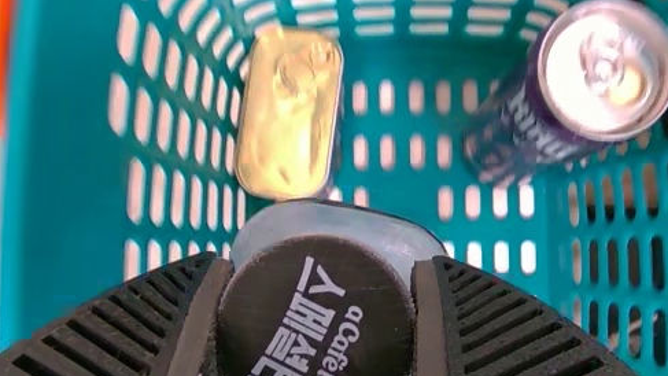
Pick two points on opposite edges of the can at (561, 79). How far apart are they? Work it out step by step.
True size ≈ 5.1 cm
Edge pixels: (543, 32), (591, 152)
Size in pixels = sqrt((591 - 543)^2 + (152 - 32)^2) = 129 px
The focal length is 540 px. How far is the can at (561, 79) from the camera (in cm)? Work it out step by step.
Distance = focal length * true size / size in pixels = 540 * 5.1 / 129 = 21.3 cm
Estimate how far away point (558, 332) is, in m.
0.094
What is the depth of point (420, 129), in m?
0.357
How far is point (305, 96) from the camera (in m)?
0.311
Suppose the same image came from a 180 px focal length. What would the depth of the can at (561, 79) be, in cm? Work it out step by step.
Distance = focal length * true size / size in pixels = 180 * 5.1 / 129 = 7.1 cm
